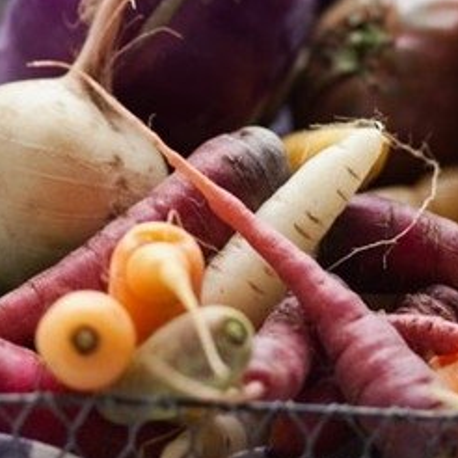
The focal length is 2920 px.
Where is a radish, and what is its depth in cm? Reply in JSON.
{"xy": [69, 125], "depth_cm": 89.2}
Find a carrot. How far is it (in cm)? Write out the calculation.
Position in the image: (341, 332)
Edges: (95, 82), (445, 455)
Span in the image = sqrt((445 - 95)^2 + (455 - 82)^2) = 511 px
Physical span: about 14.7 cm
Distance from the camera = focal length * physical span / span in the image = 2920 * 14.7 / 511 = 84.0 cm
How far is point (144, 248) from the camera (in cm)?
82.1
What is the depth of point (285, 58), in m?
0.970
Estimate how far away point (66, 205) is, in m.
0.888
